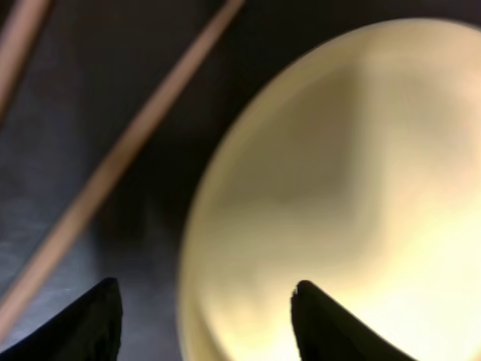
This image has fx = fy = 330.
<question>Suppose the image were accidentally flipped left-to-right. On which side of centre would the chopsticks at (101, 187) then be, right or left?
a) left b) right</question>
<answer>b) right</answer>
<question>Which side of the image centre is crowded by the yellow plate at (356, 181), right or left?
a) left b) right</question>
<answer>b) right</answer>
